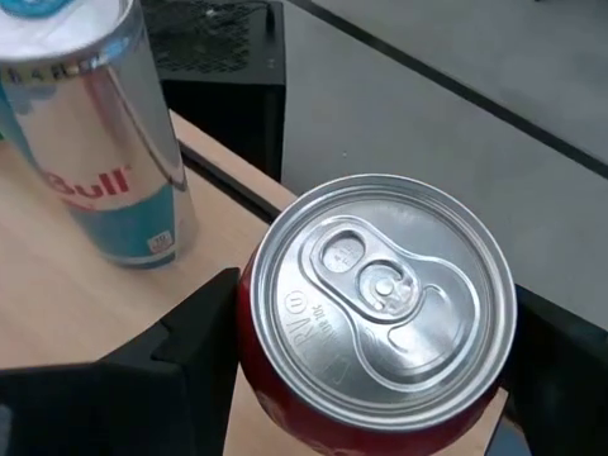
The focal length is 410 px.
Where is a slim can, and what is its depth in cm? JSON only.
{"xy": [48, 57], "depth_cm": 10.4}
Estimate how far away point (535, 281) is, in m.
1.21
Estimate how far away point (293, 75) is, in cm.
147.7
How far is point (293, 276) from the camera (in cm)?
8.2
